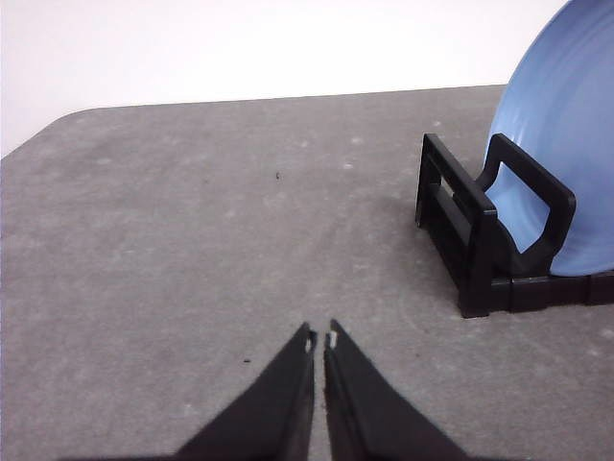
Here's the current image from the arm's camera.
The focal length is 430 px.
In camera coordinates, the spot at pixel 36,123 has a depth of 71 centimeters.
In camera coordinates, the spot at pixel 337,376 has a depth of 9 centimeters.
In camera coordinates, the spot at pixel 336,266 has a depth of 33 centimeters.
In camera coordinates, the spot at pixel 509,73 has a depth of 69 centimeters.
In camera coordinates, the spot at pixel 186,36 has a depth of 65 centimeters.
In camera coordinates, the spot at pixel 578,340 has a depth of 26 centimeters.
